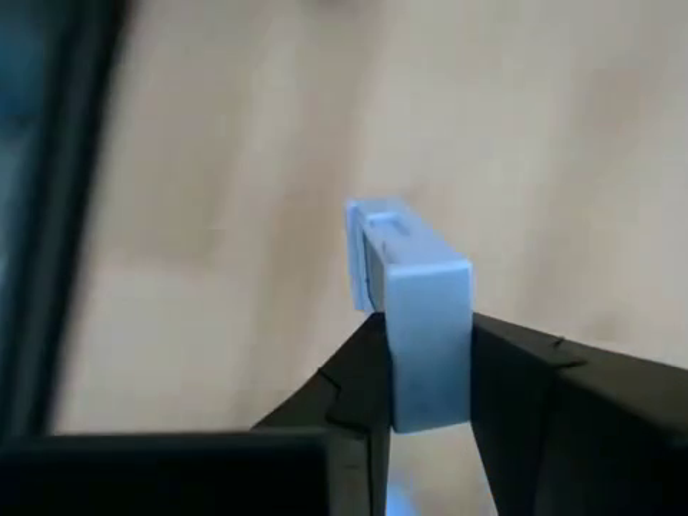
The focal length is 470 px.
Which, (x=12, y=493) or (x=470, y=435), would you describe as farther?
(x=470, y=435)

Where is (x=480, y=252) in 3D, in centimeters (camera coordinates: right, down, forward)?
(6.6, -0.2, 21.9)

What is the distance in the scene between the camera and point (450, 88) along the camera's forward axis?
0.676 feet

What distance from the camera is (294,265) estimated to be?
212 millimetres

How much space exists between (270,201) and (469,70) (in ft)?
0.350

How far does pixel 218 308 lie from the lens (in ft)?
0.694

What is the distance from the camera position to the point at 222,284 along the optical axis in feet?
0.690

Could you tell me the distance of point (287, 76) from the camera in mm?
200

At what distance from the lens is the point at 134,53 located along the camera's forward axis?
0.635 ft

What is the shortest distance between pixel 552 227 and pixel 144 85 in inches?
7.58

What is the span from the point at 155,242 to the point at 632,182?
22.7 cm

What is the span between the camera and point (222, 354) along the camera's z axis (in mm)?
215

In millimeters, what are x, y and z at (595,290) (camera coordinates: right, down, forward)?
(128, 16, 227)

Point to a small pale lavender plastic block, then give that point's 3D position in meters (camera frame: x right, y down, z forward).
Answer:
(416, 310), at (0.013, 0.009, 0.084)

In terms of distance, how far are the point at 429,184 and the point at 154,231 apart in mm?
121

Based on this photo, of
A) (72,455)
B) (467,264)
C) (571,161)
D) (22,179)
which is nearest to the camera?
(72,455)

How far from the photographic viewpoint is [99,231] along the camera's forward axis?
20.3 centimetres

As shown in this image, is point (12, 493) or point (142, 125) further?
point (142, 125)
